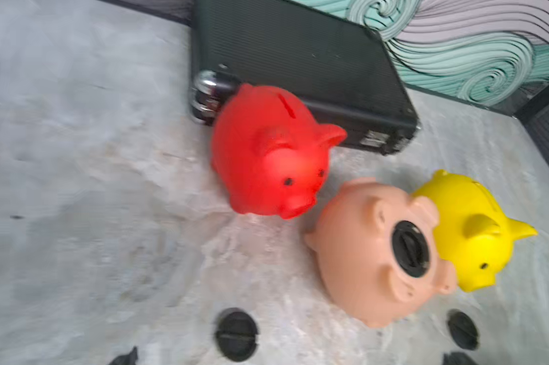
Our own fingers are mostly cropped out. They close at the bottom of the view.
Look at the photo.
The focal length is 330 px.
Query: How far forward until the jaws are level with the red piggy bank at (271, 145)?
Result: 19.0 centimeters
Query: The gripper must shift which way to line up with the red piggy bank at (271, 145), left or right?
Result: Left
